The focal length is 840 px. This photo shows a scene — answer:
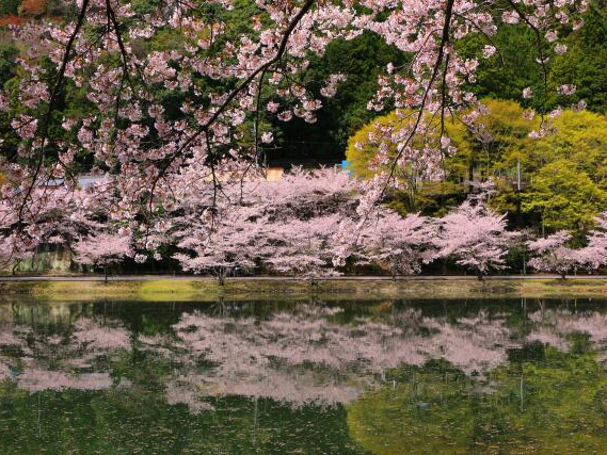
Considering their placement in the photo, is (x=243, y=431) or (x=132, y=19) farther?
(x=243, y=431)

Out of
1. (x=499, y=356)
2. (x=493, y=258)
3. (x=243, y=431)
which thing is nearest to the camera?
(x=243, y=431)

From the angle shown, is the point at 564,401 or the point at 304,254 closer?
the point at 564,401

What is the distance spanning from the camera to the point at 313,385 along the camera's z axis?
15.7 m

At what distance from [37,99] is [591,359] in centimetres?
1390

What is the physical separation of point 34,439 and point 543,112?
26.4ft

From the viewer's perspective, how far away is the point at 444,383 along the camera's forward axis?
15.6 metres

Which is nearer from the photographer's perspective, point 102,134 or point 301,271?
point 102,134

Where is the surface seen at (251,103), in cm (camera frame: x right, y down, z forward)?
(-60, -141, 962)

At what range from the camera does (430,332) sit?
23058 millimetres

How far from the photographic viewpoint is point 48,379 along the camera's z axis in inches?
639

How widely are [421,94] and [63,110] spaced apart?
41188 mm

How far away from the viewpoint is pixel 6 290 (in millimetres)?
35448

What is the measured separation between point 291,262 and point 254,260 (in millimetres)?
4826

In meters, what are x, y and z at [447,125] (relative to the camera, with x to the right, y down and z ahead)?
(6.97, -4.96, 40.80)

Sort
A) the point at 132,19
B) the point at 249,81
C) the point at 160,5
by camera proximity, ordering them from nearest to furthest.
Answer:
1. the point at 249,81
2. the point at 160,5
3. the point at 132,19

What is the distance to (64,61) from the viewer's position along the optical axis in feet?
16.9

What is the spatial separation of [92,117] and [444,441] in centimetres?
622

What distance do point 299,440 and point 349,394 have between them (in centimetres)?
314

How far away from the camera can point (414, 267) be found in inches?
1539

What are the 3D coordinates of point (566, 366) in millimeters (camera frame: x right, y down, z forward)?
(5458, 2873, 17427)

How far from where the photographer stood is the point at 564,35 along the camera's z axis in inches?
2141

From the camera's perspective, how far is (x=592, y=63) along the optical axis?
47.2 m
